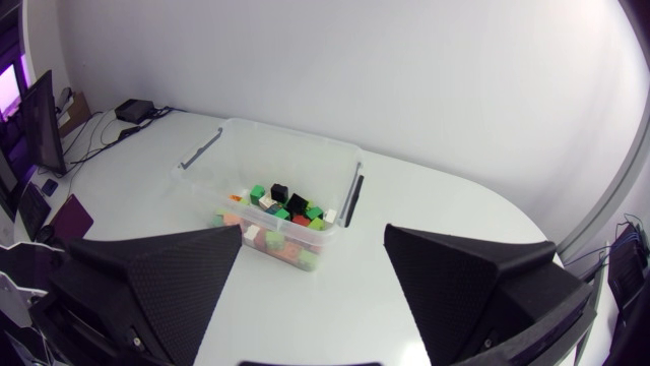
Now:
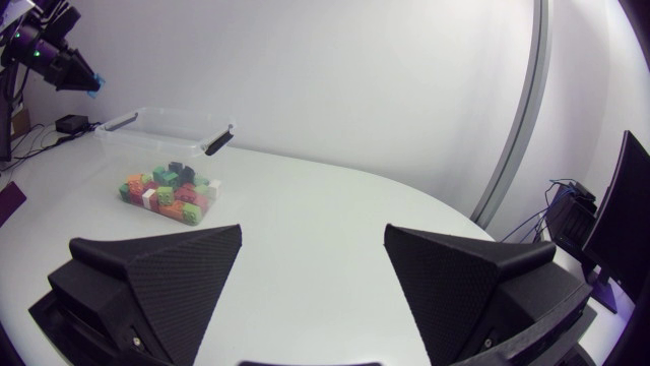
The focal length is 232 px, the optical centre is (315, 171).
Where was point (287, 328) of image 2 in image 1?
out of view
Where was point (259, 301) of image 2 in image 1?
[378, 357]
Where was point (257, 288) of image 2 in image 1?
[377, 344]
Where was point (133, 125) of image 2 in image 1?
[218, 145]
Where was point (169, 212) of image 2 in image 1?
[280, 257]
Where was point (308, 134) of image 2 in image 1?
[423, 138]
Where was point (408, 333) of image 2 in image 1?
out of view
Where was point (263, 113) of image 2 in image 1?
[374, 110]
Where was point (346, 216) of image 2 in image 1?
hidden
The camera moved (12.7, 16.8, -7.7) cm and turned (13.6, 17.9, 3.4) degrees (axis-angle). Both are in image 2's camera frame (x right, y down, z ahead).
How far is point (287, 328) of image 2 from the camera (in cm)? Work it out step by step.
In image 1: out of view, so can't triangulate
Depth: about 26.6 cm
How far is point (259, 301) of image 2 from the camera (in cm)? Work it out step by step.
In image 1: (378, 357)
Lens distortion: too large to triangulate
Depth: about 29.8 cm
